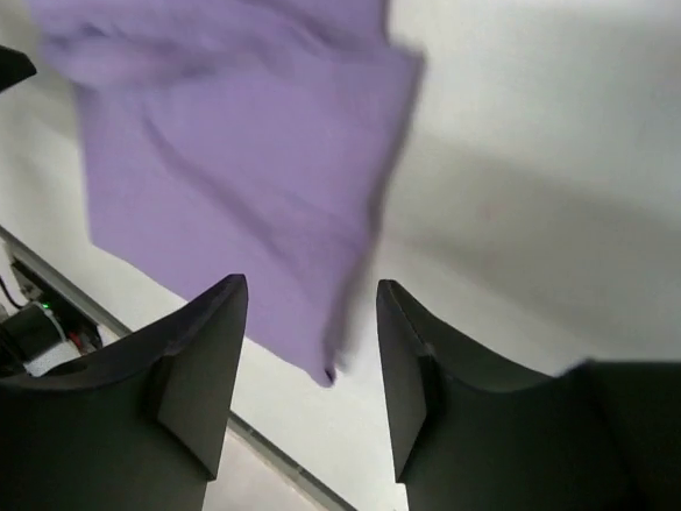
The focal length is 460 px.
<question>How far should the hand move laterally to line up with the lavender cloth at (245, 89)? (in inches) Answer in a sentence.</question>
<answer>The left/right displacement of the lavender cloth at (245, 89) relative to the tool tip is 1.4 in to the left.</answer>
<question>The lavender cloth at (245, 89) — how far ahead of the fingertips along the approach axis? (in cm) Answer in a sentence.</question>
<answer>Measured along the approach axis, the fingertips are short of the lavender cloth at (245, 89) by 10.9 cm.</answer>
